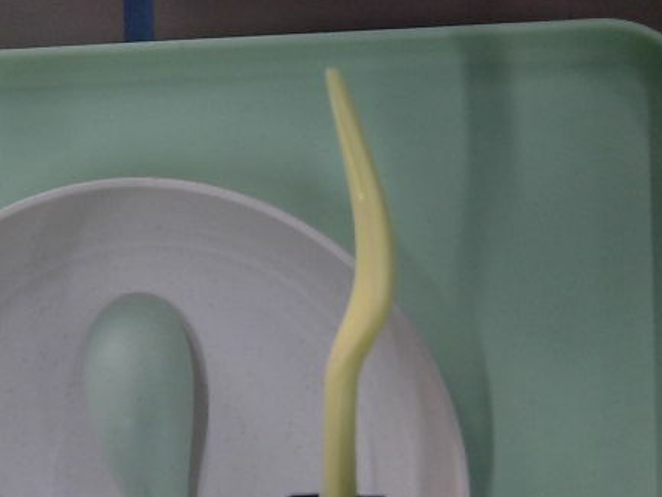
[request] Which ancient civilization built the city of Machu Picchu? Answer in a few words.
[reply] The Inca
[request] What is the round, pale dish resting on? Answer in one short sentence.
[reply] The round, pale dish is resting on a green tray.
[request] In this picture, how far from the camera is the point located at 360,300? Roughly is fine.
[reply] 0.18 meters
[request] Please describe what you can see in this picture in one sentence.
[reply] A yellow utensil rises from the bottom edge in front of a pale round plate that holds a light green utensil, all over a green tray.
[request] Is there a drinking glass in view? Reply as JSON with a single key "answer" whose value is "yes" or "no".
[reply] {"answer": "no"}
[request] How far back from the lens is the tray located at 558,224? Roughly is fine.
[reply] 0.24 meters
